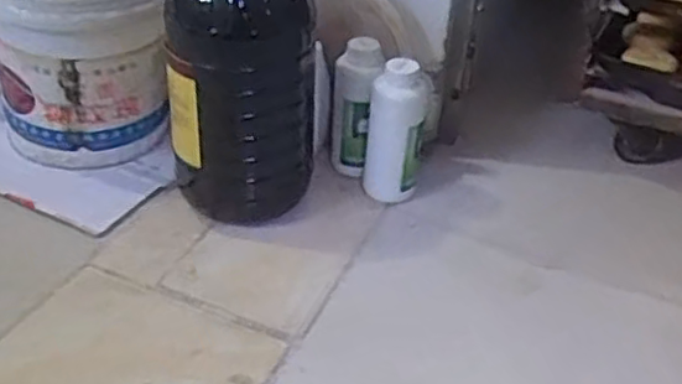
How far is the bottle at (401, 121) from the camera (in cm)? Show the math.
Edge pixels: (404, 57), (389, 203)
Real size ≈ 19.5 cm
Apparent size = √((404 - 389)² + (203 - 57)²) = 147 px
Focal length ≈ 820 px
Depth = focal length × real size / apparent size = 820 × 19.5 / 147 = 108.8 cm
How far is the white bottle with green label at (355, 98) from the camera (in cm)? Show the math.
Edge pixels: (366, 36), (339, 173)
Real size ≈ 19.1 cm
Apparent size = √((366 - 339)² + (173 - 36)²) = 140 px
Depth = focal length × real size / apparent size = 820 × 19.1 / 140 = 111.9 cm
